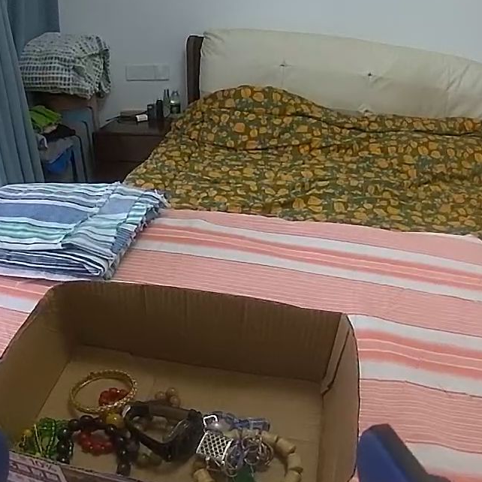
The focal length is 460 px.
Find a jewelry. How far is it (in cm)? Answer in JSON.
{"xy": [95, 376], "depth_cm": 47.0}
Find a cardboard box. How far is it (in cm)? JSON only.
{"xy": [278, 363], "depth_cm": 45.2}
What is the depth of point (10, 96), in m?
1.778
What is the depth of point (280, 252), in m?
0.676
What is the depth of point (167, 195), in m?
1.585
